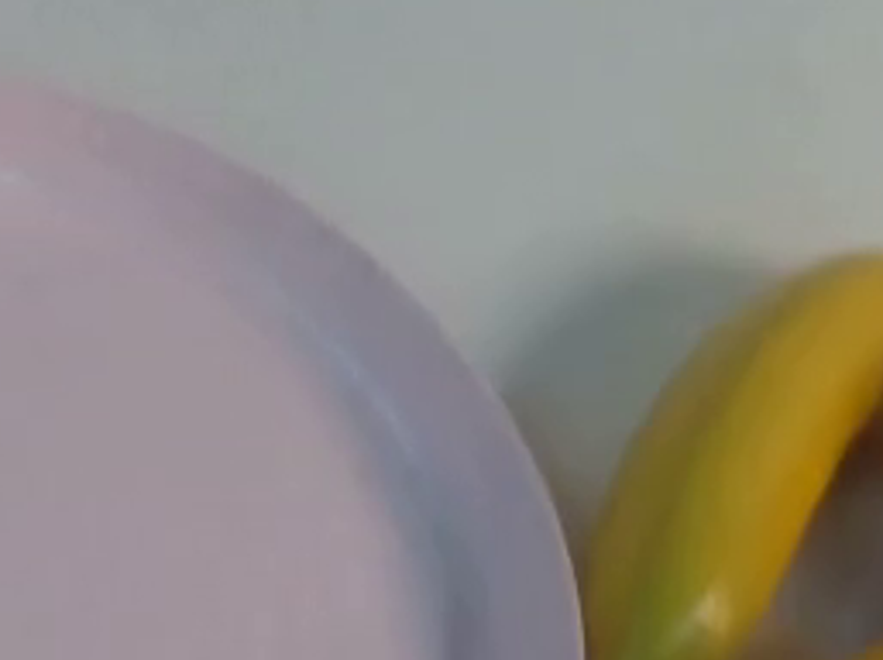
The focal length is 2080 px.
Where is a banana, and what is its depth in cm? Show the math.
Location: (730, 462)
Endpoints: (682, 370), (817, 508)
Size in pixels = sqrt((817 - 682)^2 + (508 - 370)^2) = 193 px
Actual size: about 3.7 cm
Depth = focal length * actual size / size in pixels = 2080 * 3.7 / 193 = 39.9 cm
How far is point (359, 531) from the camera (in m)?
0.365
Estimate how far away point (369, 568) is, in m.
0.362
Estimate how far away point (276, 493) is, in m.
0.361
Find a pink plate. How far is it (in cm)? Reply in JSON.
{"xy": [42, 586], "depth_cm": 32.6}
